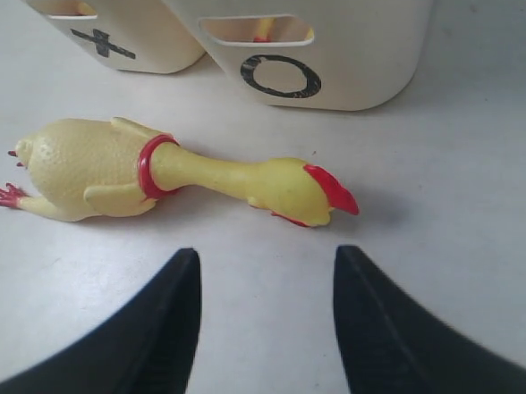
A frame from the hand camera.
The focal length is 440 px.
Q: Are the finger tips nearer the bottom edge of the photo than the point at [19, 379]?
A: No.
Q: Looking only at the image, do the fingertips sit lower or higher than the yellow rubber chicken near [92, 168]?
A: Lower.
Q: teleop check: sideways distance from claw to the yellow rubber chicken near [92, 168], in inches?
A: Left: 5.2 in.
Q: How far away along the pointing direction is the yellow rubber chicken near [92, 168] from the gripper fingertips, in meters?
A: 0.221 m.
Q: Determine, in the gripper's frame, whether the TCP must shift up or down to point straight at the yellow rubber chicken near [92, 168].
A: Down.
